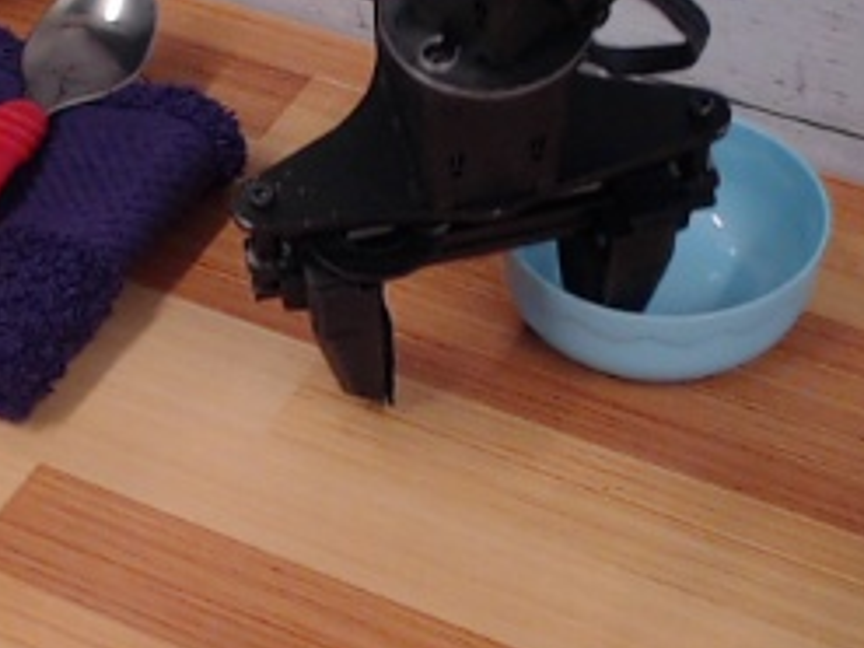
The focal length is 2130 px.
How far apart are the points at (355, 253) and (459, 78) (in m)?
0.067
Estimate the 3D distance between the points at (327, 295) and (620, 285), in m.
0.068
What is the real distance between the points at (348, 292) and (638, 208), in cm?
6.3
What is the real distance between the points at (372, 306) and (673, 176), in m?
0.068
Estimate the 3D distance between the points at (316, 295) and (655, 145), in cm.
7.5
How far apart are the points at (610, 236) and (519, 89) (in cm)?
7.2
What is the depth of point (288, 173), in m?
0.430
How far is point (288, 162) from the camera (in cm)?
43.1
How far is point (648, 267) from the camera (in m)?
0.454
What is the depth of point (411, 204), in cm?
42.4
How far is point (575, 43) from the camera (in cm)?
38.6
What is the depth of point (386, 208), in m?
0.424
